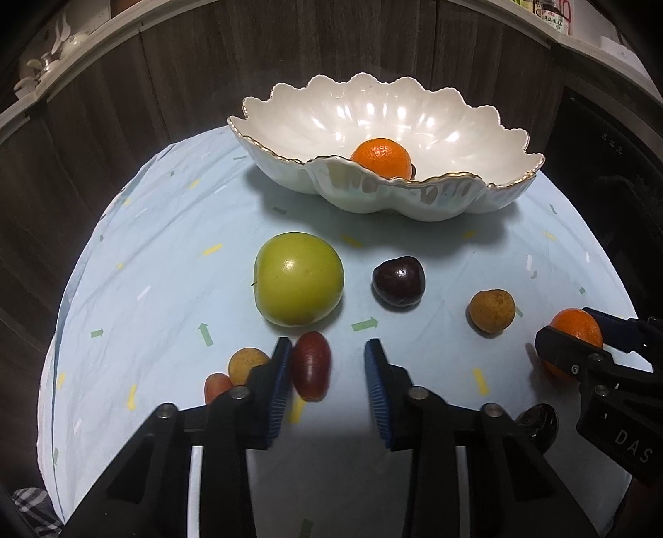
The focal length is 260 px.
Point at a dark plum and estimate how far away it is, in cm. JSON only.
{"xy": [398, 282], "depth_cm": 13.1}
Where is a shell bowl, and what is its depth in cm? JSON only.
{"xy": [414, 198], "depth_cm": 12.8}
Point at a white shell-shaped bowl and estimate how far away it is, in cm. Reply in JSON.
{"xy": [385, 123], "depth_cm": 27.8}
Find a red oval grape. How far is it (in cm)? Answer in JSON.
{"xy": [311, 364], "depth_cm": 10.8}
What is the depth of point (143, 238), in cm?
18.1
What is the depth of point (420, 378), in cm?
11.7
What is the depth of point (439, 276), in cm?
15.3
